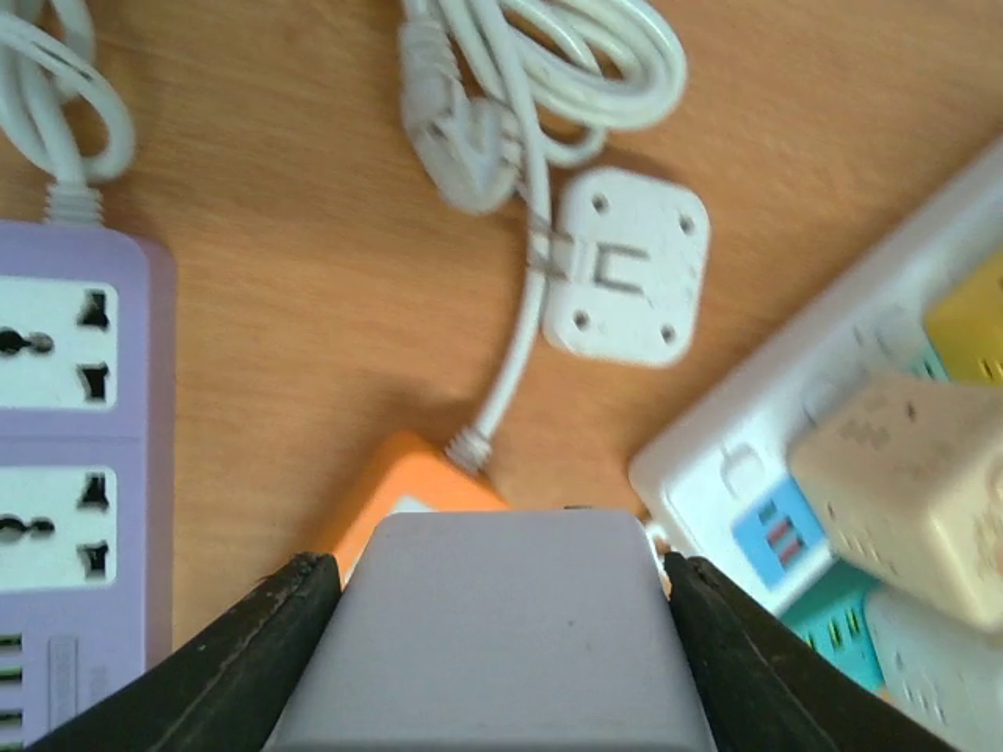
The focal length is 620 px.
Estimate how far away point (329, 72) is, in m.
0.197
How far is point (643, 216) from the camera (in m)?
0.214
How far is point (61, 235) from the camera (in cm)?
15.5
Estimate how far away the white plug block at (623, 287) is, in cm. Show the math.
Real size ~ 6.5 cm
Edges: (611, 359), (643, 175)
Size in the image = sqrt((643 - 611)**2 + (359 - 175)**2) = 187 px
Depth = focal length * real size / size in the image = 620 * 6.5 / 187 = 21.6 cm
